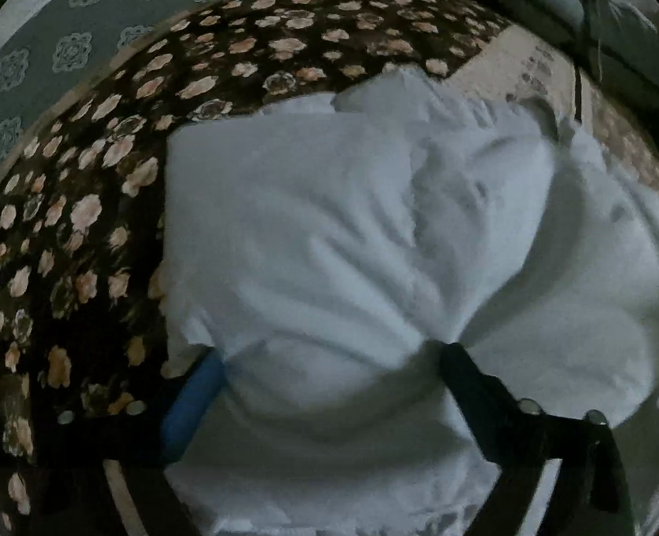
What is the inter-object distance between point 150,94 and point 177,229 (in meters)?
0.273

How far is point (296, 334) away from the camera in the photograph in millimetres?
112

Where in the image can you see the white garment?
(330, 236)

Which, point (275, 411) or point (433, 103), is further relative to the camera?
point (433, 103)

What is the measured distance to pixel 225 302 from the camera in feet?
0.367

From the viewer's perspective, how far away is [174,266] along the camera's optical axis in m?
0.122

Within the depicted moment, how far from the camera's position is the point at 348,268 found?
0.115 metres

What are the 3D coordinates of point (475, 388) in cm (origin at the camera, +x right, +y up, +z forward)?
(5.0, -4.1, 8.2)

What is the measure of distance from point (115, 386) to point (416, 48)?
0.482 meters

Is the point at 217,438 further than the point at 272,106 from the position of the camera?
No

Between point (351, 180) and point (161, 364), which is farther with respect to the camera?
point (161, 364)

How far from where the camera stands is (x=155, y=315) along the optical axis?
0.558 feet

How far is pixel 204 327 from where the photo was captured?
11.3 cm

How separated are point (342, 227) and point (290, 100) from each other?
13.4 cm

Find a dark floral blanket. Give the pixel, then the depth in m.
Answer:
(101,200), 0.203 m

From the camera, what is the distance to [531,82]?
27.0 cm

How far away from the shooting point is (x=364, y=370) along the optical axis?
0.368 feet

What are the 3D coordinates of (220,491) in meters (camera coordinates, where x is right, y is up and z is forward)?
(-0.051, -0.103, 0.093)

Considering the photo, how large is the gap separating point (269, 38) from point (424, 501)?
1.574ft
